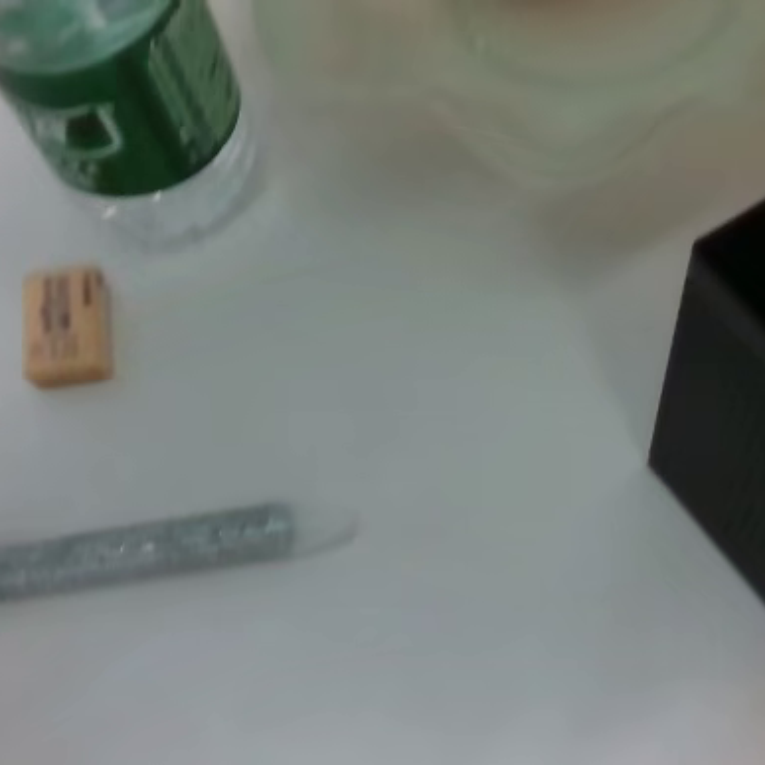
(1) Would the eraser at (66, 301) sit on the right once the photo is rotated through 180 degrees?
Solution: yes
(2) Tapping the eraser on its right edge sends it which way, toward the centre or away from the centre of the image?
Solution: away from the centre
